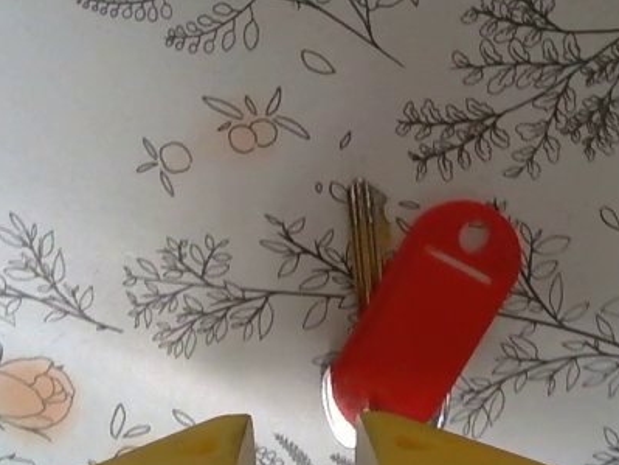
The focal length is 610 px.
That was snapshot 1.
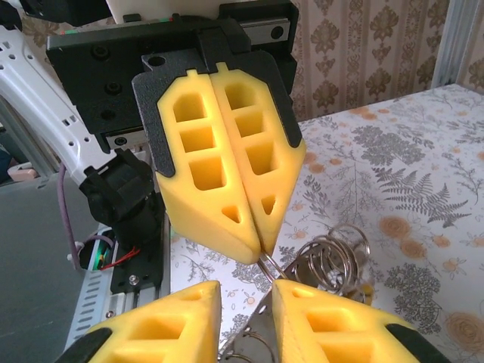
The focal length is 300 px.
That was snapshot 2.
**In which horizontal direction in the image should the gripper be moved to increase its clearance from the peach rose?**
Left

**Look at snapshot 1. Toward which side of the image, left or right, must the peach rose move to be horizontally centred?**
Right

